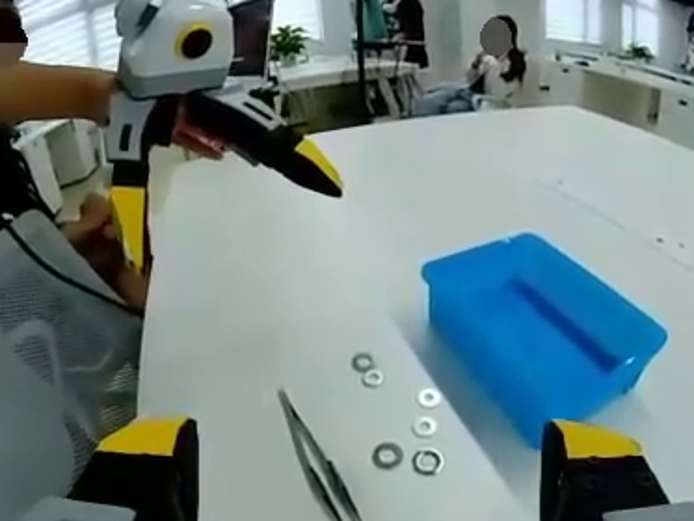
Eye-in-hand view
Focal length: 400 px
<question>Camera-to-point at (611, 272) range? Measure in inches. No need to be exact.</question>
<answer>14</answer>
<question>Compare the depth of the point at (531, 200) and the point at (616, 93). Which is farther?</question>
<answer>point at (616, 93)</answer>
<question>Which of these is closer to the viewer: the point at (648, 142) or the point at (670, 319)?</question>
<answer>point at (670, 319)</answer>
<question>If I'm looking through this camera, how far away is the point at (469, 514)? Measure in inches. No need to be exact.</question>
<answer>7</answer>
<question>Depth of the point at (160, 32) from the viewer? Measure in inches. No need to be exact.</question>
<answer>8</answer>
